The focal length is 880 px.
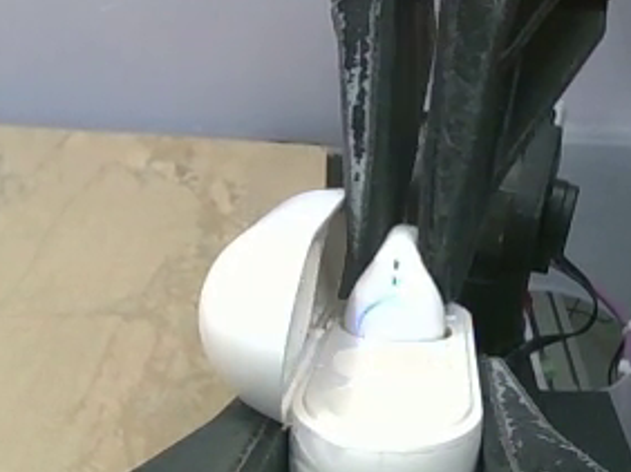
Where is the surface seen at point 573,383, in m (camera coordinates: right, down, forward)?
(0.148, 0.084, 0.483)

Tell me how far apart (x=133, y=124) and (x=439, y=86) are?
2.155 feet

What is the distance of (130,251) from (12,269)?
0.231ft

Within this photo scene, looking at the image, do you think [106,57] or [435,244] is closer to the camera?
[435,244]

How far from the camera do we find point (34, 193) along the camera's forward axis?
0.639 metres

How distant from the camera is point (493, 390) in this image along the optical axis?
12.1cm

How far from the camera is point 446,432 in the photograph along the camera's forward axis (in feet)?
0.336

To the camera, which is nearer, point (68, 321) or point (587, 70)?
point (68, 321)

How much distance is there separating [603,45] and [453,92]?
2.077 feet

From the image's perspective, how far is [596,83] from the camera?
2.392ft

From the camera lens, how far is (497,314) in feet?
1.524

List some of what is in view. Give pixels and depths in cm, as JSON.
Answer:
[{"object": "white charging case", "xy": [383, 461], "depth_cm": 9.9}]

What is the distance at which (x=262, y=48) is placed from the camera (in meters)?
0.721

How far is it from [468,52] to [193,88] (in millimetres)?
633

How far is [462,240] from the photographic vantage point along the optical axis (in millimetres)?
138

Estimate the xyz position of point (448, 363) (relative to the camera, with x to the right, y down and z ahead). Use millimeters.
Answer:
(18, 17, 117)

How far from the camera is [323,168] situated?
2.264 ft

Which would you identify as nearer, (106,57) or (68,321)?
(68,321)
